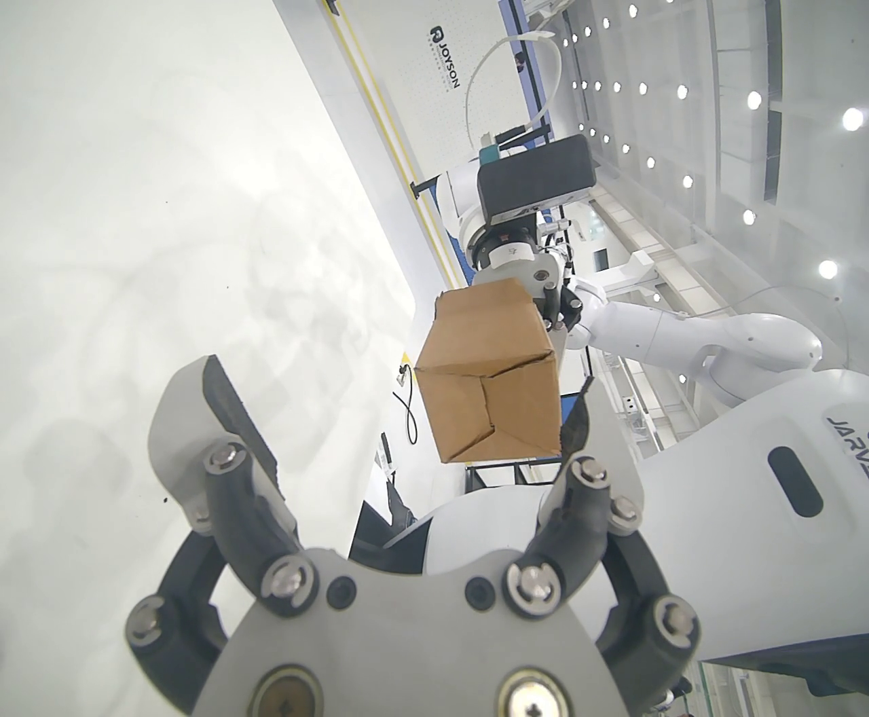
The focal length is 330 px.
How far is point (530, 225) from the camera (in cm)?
29.0
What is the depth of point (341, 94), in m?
2.018
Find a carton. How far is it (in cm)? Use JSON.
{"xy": [485, 366], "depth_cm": 19.4}
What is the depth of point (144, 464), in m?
0.207
